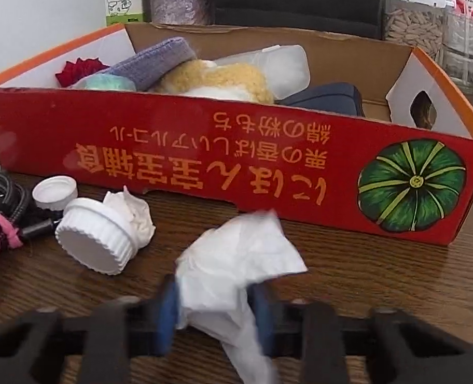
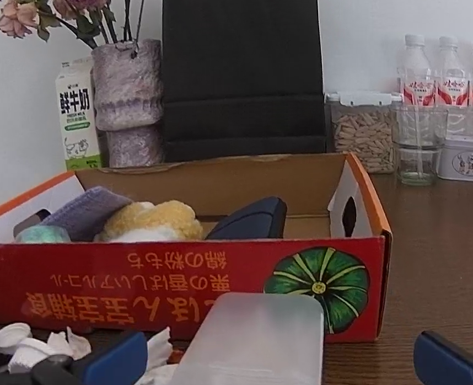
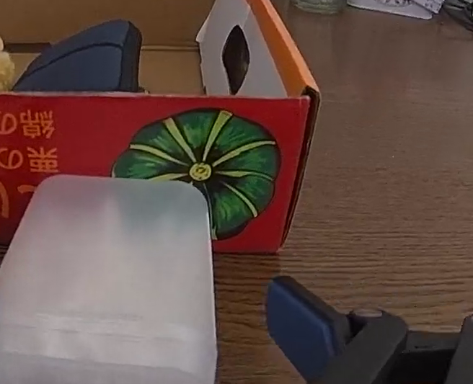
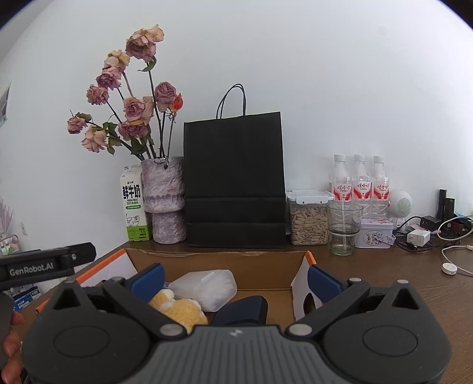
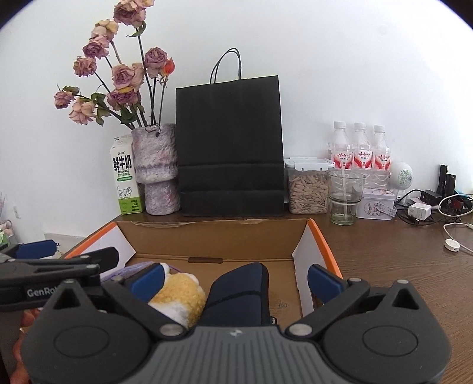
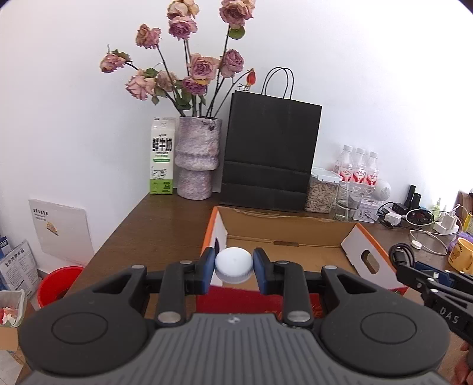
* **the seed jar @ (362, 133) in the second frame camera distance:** 0.602 meters
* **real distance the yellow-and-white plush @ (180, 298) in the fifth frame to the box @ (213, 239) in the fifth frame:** 0.153 meters
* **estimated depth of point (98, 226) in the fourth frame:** 0.788 meters
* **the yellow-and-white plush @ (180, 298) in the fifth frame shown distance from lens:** 0.195 meters
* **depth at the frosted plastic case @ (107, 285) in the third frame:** 0.124 meters
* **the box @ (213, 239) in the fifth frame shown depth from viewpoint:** 0.341 meters
